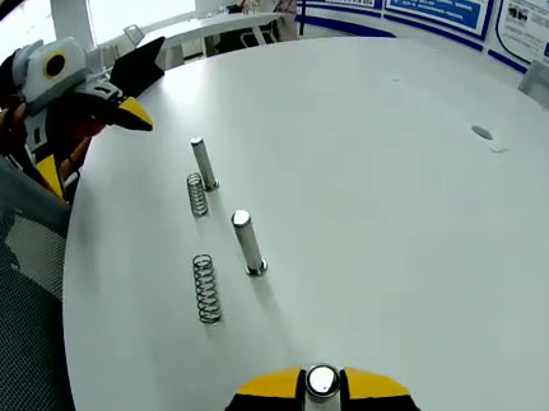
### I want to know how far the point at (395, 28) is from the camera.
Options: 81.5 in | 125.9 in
81.5 in

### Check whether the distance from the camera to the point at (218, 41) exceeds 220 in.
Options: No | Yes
No

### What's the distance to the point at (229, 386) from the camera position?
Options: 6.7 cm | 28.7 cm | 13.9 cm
13.9 cm

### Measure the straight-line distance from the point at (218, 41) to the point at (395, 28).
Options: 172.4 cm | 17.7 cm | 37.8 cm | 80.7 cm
172.4 cm

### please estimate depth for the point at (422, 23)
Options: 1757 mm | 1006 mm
1757 mm

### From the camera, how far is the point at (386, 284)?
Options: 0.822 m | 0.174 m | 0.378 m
0.174 m

